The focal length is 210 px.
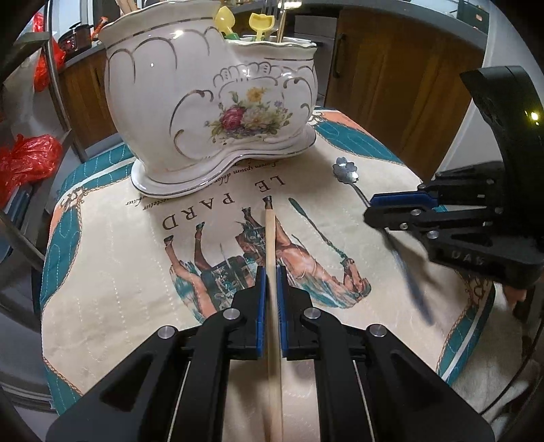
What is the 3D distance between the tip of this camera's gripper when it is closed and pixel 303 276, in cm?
2.2

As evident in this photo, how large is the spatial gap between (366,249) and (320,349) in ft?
0.344

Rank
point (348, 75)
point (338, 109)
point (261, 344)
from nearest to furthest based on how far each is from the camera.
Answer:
point (261, 344), point (348, 75), point (338, 109)

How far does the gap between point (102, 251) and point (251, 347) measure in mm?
148

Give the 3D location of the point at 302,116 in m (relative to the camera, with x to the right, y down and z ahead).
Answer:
(0.027, -0.087, 0.155)

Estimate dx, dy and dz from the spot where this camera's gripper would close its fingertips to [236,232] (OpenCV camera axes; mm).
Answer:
(-23, -28, 20)

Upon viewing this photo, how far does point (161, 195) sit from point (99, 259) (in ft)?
0.251

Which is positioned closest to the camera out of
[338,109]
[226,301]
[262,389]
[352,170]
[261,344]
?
[261,344]

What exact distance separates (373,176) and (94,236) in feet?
0.918

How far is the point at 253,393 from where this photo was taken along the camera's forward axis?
8.5cm

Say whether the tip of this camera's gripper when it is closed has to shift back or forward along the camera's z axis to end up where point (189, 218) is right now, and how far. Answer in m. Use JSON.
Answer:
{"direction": "forward", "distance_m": 0.026}

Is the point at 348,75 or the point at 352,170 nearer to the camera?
the point at 352,170

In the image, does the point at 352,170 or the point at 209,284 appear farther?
the point at 352,170

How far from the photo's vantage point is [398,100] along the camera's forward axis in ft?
1.219

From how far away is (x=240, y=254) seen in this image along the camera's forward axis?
0.140m

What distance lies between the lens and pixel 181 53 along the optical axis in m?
0.077

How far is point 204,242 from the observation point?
0.472 ft

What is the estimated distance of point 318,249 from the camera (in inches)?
5.71

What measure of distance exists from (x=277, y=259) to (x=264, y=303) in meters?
0.052

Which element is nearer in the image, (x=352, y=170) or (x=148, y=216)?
(x=148, y=216)

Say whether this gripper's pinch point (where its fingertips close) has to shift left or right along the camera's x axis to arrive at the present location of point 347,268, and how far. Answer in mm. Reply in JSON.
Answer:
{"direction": "right", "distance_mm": 55}

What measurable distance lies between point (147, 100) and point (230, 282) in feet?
0.398

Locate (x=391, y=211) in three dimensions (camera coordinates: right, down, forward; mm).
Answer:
(91, -9, 138)

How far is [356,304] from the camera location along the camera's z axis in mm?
120

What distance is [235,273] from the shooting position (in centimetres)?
13.1

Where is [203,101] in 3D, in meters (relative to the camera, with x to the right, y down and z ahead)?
(-0.040, -0.073, 0.106)

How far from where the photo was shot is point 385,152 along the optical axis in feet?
0.760
